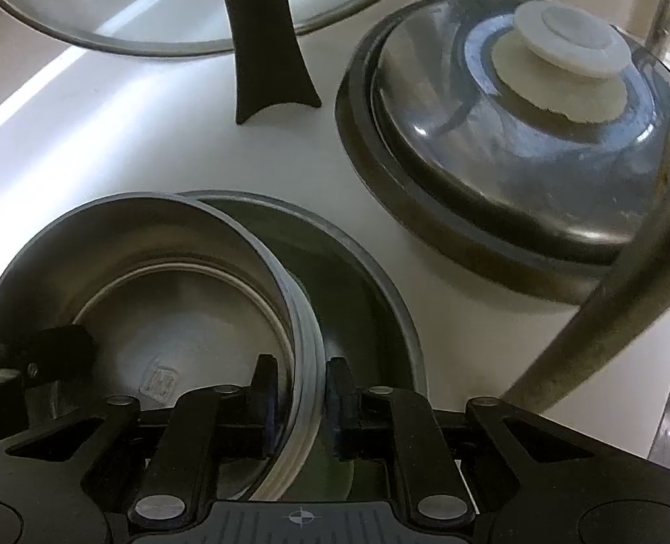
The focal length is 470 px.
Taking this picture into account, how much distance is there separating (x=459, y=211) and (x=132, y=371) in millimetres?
130

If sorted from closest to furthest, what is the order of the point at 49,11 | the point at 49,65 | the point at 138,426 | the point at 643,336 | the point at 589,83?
1. the point at 138,426
2. the point at 589,83
3. the point at 643,336
4. the point at 49,11
5. the point at 49,65

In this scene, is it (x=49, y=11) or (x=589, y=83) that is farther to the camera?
(x=49, y=11)

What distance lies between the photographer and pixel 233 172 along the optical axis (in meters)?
0.30

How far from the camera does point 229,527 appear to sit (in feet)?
0.17

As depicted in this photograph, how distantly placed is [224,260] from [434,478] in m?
0.10

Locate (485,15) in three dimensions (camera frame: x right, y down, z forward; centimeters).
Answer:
(7.7, -12.5, 20.5)

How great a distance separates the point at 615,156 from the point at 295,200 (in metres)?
0.18

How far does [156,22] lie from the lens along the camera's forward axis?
1.084 ft

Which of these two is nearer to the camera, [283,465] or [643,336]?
[283,465]

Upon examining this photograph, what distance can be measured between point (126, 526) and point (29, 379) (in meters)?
0.09

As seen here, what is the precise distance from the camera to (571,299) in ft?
0.51

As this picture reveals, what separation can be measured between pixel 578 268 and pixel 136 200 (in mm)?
147

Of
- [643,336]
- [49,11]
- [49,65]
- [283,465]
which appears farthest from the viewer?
[49,65]

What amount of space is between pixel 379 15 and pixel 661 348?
1.088 feet

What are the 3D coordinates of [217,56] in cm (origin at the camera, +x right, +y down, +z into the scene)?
(-9.5, -17.7, 35.9)

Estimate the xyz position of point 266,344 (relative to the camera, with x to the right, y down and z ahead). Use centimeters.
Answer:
(-2.3, 2.4, 15.8)

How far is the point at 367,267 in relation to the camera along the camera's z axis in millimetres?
215

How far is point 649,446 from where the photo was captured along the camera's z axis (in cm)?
20.0

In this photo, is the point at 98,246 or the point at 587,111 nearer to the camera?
the point at 98,246

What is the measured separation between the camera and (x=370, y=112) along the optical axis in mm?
193

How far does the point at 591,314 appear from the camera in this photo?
0.327 feet

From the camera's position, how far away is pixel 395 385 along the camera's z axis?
19.5 cm
